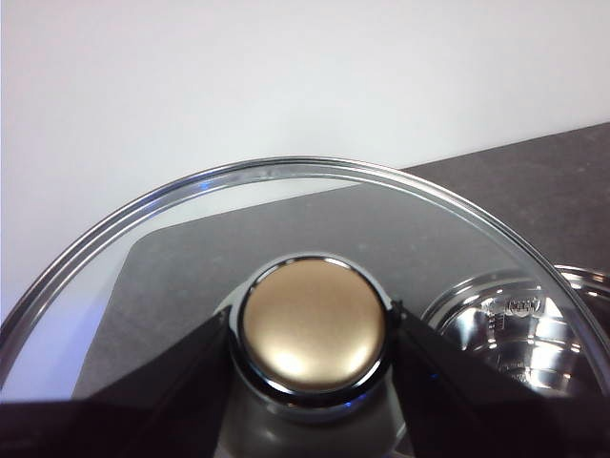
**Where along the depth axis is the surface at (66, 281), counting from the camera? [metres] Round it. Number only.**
0.14

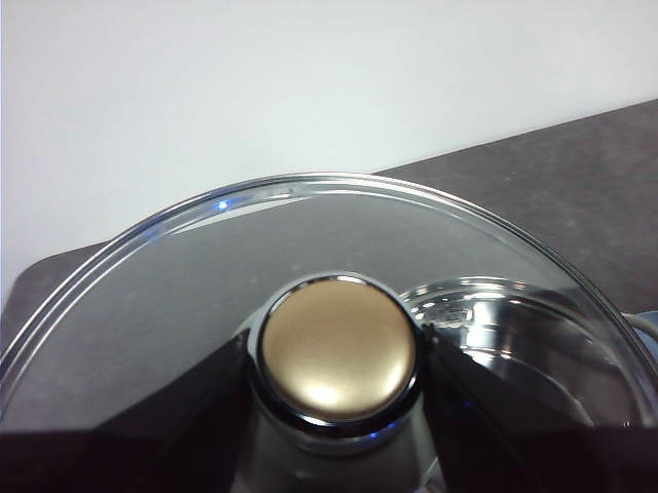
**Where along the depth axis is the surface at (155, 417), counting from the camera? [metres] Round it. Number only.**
0.08

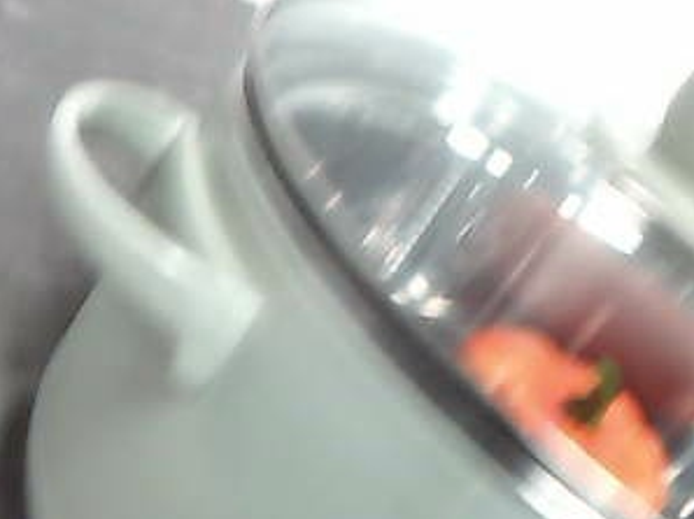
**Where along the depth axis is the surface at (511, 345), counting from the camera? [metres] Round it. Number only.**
0.32

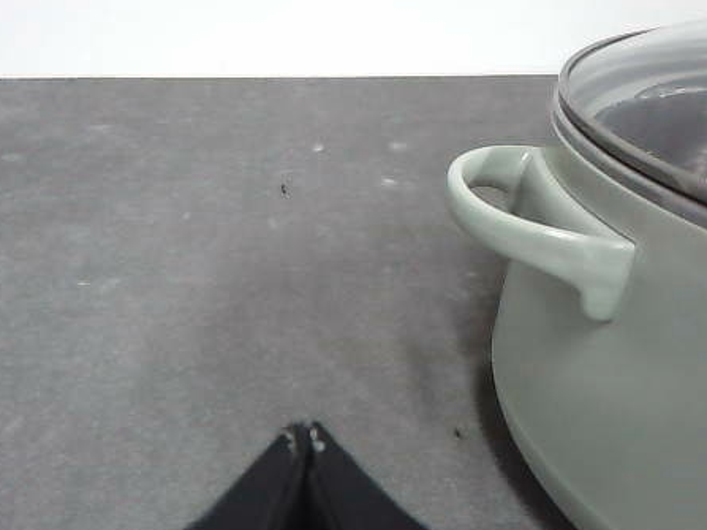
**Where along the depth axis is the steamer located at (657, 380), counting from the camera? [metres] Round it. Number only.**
0.20

